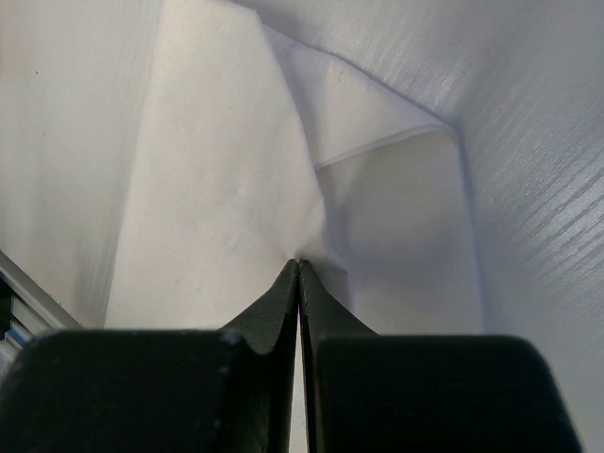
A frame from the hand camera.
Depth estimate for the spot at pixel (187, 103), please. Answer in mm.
About 144 millimetres from the camera.
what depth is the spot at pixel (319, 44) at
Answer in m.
Roughly 0.117 metres.
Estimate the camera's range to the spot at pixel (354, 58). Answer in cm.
The camera is 11.4 centimetres from the spot at pixel (354, 58).
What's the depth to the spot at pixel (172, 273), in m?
Roughly 0.185 metres.
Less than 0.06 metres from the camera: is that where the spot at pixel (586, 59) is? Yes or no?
no
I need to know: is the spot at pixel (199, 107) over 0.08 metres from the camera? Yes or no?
yes
